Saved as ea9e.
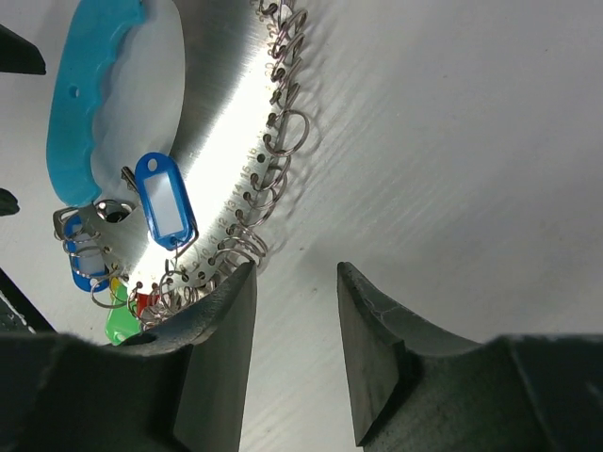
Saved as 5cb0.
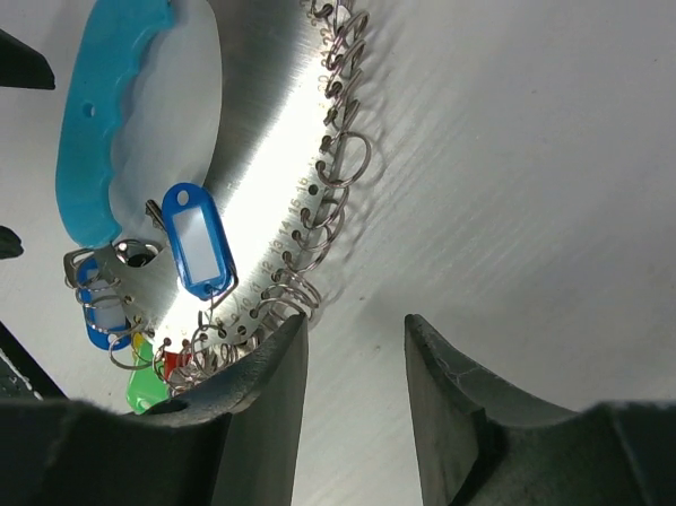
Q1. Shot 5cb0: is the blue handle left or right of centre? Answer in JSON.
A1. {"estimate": "left"}

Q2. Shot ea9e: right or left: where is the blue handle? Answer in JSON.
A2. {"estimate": "left"}

